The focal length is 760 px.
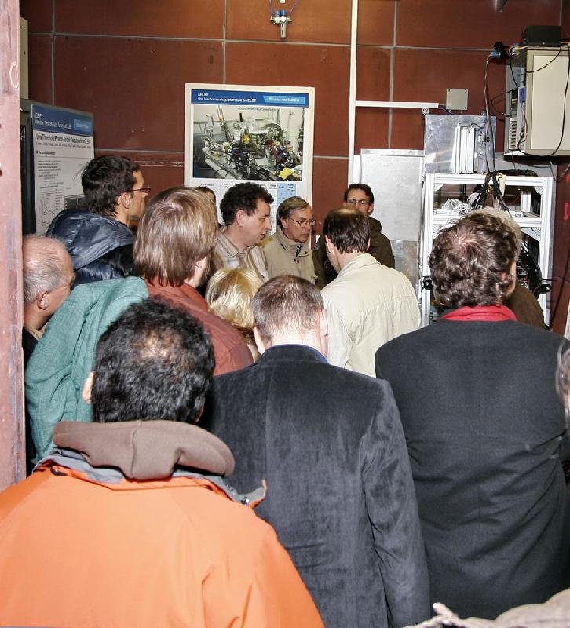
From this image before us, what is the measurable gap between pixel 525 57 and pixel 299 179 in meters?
2.09

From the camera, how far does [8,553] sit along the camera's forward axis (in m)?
1.05

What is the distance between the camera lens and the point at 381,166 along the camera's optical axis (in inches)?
262

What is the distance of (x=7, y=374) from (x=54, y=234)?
4.81 feet

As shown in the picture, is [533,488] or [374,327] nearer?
[533,488]

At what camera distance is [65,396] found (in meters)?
2.22

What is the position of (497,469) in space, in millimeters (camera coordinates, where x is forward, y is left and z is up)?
(1781, -497, -363)

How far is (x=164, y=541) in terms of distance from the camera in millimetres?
1023

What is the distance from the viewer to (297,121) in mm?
6609

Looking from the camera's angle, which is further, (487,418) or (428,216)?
(428,216)

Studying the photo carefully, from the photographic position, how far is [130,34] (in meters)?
6.58

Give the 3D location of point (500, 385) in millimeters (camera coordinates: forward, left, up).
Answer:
(1791, -507, -169)

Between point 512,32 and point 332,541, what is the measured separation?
5948 millimetres

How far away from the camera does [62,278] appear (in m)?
2.41

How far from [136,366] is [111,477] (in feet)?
0.62

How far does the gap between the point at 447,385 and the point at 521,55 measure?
4.73 m

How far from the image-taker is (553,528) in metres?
1.85

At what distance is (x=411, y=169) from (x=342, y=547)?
17.7 ft

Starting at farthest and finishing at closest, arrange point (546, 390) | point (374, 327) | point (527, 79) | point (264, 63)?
point (264, 63) > point (527, 79) > point (374, 327) > point (546, 390)

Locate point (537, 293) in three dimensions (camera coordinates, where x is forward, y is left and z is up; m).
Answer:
(4.53, -1.50, 0.12)

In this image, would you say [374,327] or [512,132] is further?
[512,132]

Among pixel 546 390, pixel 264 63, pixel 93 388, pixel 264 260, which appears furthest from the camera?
pixel 264 63

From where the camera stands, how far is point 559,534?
1868 millimetres
